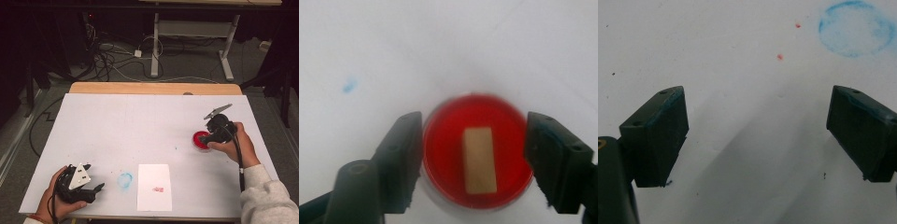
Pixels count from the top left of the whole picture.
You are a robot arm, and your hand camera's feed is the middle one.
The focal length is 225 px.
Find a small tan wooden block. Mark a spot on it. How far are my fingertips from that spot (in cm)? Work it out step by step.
Where the fingertips would meet: pixel (474, 135), depth ≈ 11.2 cm
Small tan wooden block: pixel (479, 159), depth ≈ 12.2 cm
Ahead = object depth - fingertip depth = 12.2 - 11.2 = 1.0 cm
Right of the fingertips ≈ 0.4 cm
Down from the fingertips ≈ 1.4 cm
Straight-line distance = sqrt(ahead^2 + right^2 + down^2) = sqrt(1.0^2 + 0.4^2 + 1.4^2) = 1.8 cm
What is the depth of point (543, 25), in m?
0.194
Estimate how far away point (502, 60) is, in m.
0.182
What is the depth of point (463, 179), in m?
0.142
